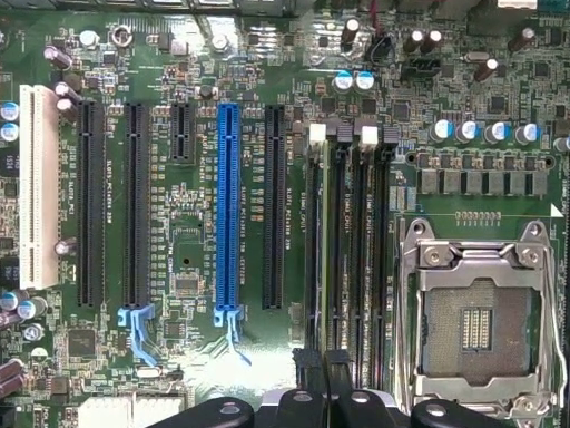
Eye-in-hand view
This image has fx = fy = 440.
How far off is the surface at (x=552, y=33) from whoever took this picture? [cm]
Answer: 20.4 cm
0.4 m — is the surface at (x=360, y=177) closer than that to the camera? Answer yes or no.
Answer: yes
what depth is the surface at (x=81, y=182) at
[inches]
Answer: 7.8 in
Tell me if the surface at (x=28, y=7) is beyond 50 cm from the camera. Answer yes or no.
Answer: no
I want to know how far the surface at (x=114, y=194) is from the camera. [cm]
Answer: 20.3 cm
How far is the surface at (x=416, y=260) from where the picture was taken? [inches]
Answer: 7.9 in
